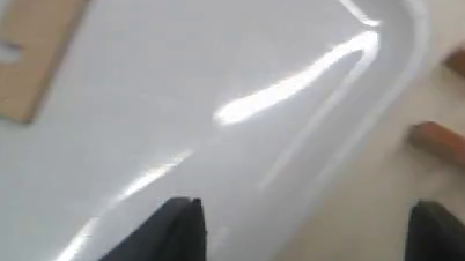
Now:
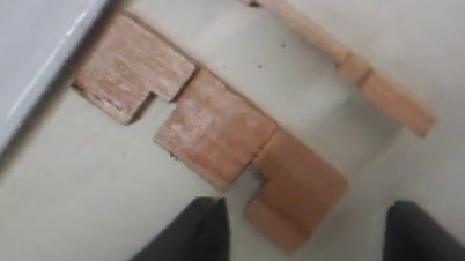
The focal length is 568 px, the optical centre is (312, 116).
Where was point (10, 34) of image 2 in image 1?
[332, 110]
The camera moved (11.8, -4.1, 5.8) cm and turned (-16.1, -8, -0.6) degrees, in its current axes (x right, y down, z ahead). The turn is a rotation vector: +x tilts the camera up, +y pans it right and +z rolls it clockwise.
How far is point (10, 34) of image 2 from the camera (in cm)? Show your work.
Same point in image 1: (332, 110)
Lens distortion: small
Corrected for the turn = (332, 110) rotated by (16.1, 8, 0.6) degrees = (416, -55)
Shift in x = 416 - 10 = 406 px
Pixels from centre = 416 - 312 = 104 px
Depth = (focal length · move right - pixels from centre · move ahead) / shift = (568 · 11.8 - 104 · 5.8) / 406 = (6702.4 - 603.2) / 406 = 6099.2 / 406 = 15.0 cm
